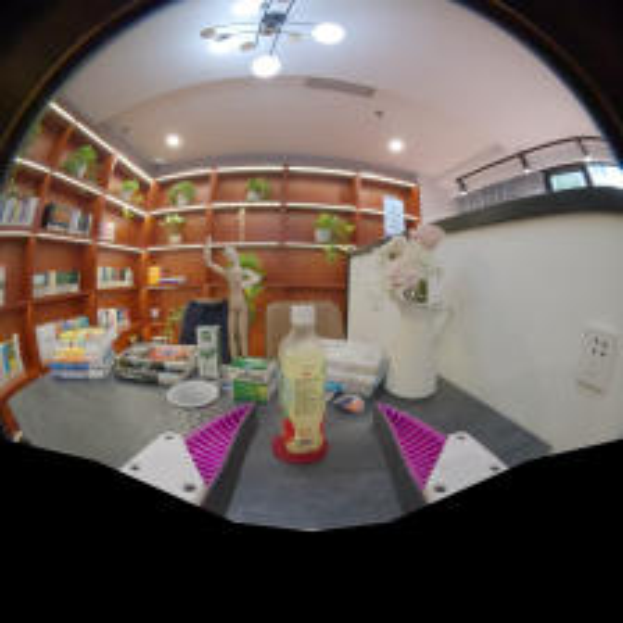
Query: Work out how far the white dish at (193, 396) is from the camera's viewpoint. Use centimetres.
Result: around 33 centimetres
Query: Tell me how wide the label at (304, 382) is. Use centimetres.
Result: around 6 centimetres
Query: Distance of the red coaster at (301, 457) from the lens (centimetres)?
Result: around 30 centimetres
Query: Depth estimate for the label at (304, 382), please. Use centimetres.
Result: around 28 centimetres
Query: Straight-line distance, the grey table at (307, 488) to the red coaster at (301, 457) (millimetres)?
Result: around 56 millimetres
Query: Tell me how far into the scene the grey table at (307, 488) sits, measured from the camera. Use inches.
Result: around 10 inches
